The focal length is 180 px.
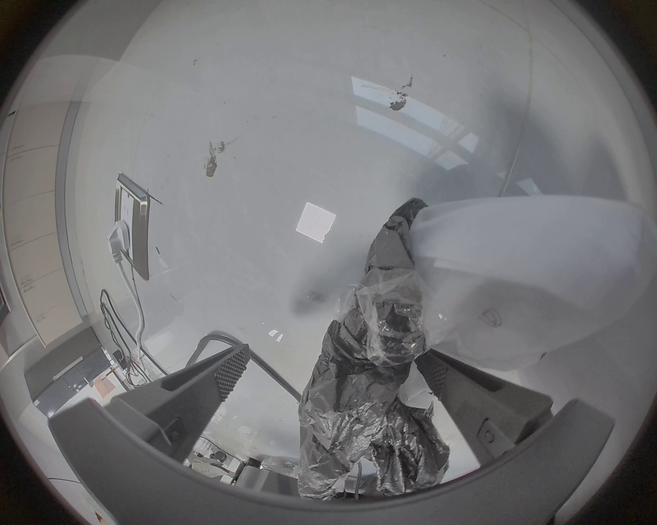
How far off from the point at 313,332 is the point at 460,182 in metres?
0.135

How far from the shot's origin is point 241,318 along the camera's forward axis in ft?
0.449

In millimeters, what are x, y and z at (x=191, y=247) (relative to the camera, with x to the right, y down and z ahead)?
(-116, -12, 127)

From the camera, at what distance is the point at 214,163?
0.335 ft

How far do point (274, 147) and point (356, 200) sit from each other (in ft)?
0.194

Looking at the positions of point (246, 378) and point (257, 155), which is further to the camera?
point (246, 378)

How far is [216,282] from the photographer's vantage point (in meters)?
0.131

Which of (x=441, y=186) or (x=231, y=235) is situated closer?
(x=441, y=186)

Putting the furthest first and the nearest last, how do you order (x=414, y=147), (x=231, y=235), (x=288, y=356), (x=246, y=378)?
(x=246, y=378) > (x=288, y=356) > (x=231, y=235) > (x=414, y=147)

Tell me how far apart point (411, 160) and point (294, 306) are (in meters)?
0.116

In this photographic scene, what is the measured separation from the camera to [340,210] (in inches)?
3.83

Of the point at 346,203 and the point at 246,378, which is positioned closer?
the point at 346,203

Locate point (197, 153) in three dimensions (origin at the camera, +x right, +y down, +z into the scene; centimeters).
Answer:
(-10.0, -8.3, 10.2)

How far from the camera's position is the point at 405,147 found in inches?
3.12

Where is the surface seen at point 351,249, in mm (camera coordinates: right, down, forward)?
(14, -7, 103)

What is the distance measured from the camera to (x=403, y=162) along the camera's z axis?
8.2 cm

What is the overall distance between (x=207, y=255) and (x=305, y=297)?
87 mm

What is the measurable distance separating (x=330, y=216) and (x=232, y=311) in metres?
0.114

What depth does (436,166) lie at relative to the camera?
0.259ft

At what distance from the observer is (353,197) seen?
0.094 metres

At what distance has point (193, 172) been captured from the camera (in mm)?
107

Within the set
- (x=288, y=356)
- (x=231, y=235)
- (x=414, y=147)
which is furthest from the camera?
(x=288, y=356)

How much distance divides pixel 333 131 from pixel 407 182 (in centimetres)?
4.9
